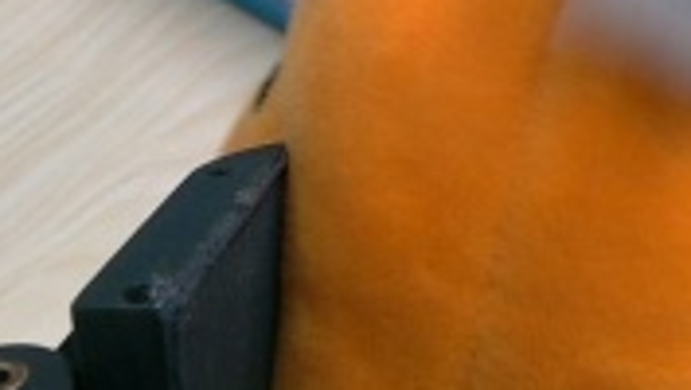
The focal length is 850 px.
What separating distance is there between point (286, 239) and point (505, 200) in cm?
2.5

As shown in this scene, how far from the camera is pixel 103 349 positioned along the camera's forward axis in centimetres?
7.0

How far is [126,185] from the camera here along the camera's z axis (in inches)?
9.61

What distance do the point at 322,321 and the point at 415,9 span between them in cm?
3.3

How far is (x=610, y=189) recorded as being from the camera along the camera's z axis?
0.074m

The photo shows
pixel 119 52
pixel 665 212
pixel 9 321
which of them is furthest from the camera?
pixel 119 52

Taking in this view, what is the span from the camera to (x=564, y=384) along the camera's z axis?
75 millimetres

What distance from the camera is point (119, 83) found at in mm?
275

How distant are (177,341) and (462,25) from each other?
39mm

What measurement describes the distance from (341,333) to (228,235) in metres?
0.016

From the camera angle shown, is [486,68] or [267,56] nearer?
[486,68]

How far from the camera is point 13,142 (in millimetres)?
255

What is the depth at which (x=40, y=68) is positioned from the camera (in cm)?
28.0

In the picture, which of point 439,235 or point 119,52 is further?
point 119,52

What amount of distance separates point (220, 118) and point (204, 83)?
18 millimetres

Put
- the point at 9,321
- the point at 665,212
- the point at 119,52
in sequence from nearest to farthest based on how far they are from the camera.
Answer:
the point at 665,212, the point at 9,321, the point at 119,52

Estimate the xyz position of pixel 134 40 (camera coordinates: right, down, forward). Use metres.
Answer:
(-0.067, -0.051, 0.291)

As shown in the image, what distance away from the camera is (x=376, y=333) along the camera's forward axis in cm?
8.4

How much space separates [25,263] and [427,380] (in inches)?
6.59

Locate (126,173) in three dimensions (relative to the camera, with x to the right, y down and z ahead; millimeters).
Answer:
(-59, -6, 247)

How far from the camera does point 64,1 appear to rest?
30.5 cm

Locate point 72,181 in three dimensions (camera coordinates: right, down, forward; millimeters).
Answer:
(-72, -4, 245)

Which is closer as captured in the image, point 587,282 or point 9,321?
point 587,282
